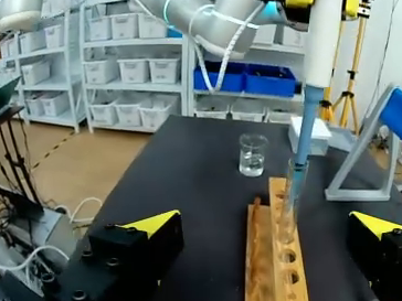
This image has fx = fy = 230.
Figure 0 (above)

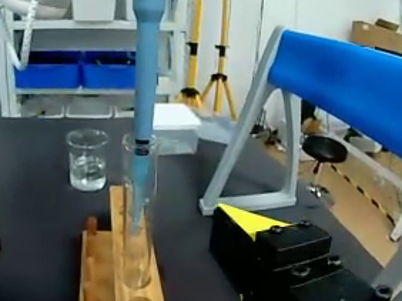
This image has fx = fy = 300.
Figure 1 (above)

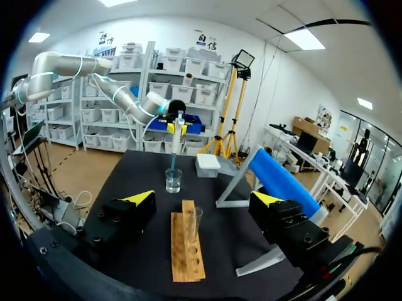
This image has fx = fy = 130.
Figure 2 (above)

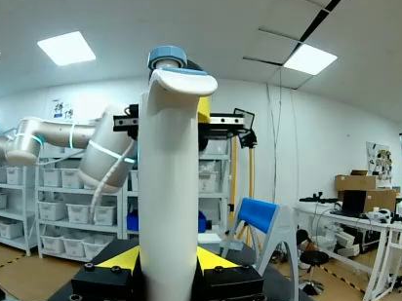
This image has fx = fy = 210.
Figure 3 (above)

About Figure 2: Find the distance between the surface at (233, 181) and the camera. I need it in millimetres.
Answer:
433
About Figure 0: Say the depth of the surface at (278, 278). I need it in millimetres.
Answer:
226
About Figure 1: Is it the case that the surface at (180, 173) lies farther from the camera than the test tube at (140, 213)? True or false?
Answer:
True
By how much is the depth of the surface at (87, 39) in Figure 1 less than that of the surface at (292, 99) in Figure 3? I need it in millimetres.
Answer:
1049
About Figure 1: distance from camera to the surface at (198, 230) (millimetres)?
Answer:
412
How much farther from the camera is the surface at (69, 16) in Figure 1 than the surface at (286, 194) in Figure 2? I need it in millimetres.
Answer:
1413
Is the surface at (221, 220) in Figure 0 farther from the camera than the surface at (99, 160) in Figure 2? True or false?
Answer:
False
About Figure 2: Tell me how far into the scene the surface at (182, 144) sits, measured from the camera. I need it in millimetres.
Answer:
2151
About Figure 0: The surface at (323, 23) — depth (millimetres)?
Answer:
143
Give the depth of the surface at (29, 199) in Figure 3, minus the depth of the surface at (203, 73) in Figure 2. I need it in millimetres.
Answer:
431
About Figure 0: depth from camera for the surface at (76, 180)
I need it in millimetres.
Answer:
1754
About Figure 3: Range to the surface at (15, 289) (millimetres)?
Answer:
945
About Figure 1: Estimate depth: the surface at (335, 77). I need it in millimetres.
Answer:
265
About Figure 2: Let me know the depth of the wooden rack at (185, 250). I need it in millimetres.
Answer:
226
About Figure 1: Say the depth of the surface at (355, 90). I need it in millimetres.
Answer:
240
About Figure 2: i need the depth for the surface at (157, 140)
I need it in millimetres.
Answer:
2074
